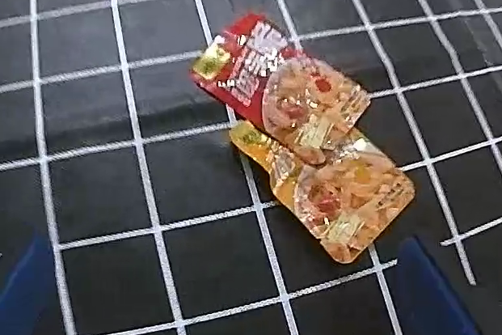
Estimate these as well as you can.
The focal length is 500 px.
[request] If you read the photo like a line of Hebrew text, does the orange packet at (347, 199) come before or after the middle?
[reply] before
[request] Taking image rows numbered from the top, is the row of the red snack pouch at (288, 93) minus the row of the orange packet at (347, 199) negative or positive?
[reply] negative
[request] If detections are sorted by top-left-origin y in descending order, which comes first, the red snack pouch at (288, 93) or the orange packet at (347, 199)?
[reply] the orange packet
